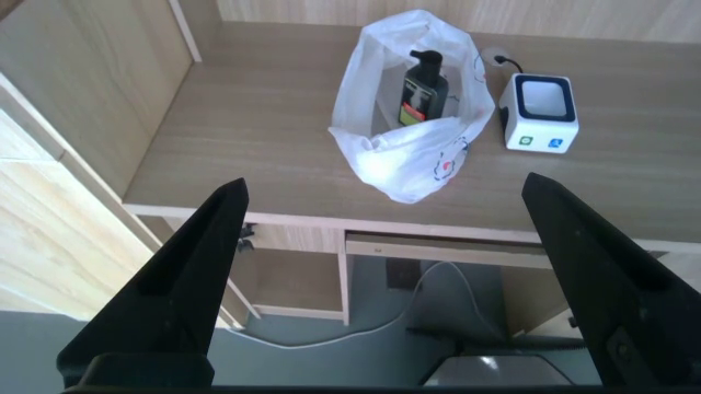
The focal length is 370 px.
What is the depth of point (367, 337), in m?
1.06
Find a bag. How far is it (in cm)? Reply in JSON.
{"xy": [422, 142], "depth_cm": 43.4}
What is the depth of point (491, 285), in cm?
113.8
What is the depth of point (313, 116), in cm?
60.0
